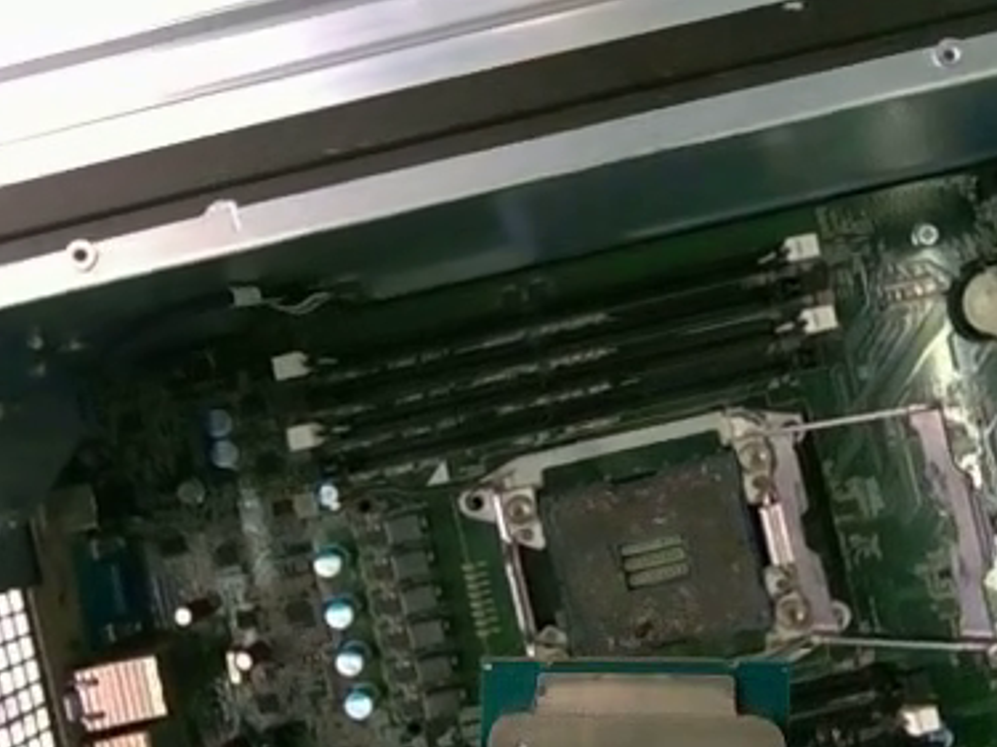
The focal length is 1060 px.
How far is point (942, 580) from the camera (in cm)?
30.8
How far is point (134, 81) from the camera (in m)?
0.336
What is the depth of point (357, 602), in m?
0.309
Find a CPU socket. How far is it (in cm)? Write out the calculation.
Position in the image: (658, 538)
Edges: (512, 583), (807, 512)
Size in the image = √((807 − 512)² + (583 − 512)²) = 303 px
Physical size ≈ 8.7 cm
Distance from the camera = focal length × physical size ÷ size in the image = 1060 × 8.7 ÷ 303 = 30.4 cm
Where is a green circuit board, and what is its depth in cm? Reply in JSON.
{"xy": [344, 429], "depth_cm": 30.7}
